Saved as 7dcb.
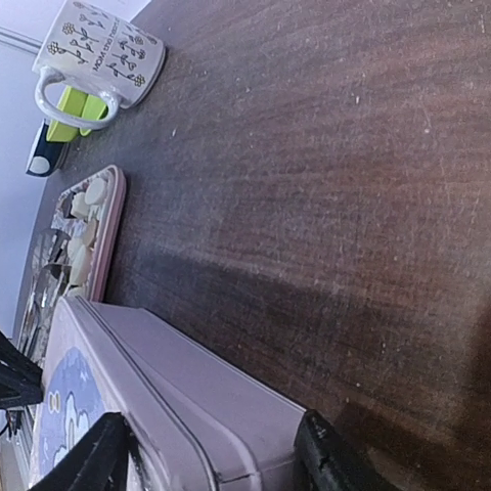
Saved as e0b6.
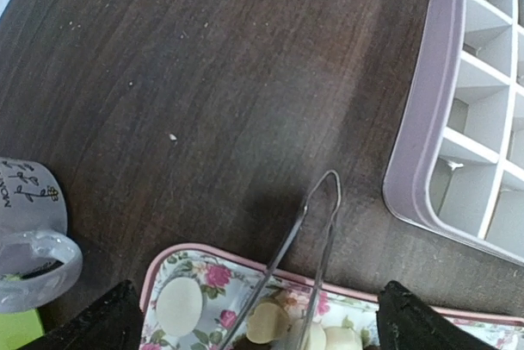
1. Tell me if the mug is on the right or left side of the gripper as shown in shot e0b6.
left
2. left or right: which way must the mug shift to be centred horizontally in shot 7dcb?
right
